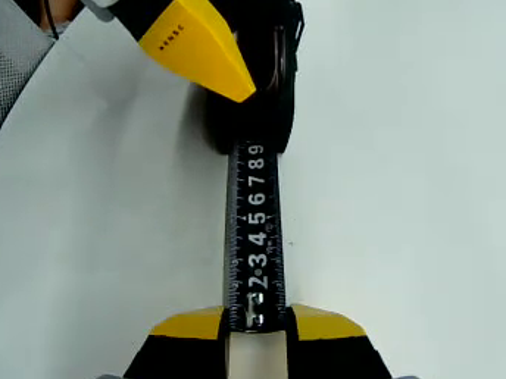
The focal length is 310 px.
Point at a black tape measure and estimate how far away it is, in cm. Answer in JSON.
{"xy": [255, 226], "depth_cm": 12.9}
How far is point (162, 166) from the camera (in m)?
0.17
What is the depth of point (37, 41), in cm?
26.4
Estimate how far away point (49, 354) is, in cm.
10.9
